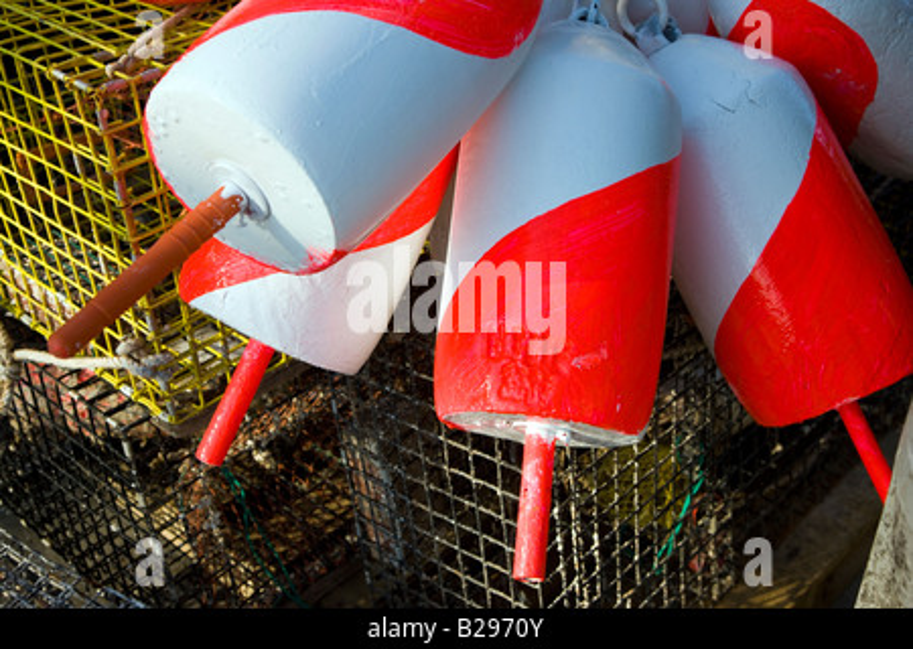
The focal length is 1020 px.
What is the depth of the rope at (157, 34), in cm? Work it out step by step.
Opposite edges: (105, 75), (198, 0)
Real span: about 11.9 cm
Span in the image = sqrt((198 - 105)^2 + (75 - 0)^2) = 119 px
Depth = focal length * real span / span in the image = 1020 * 11.9 / 119 = 102.0 cm
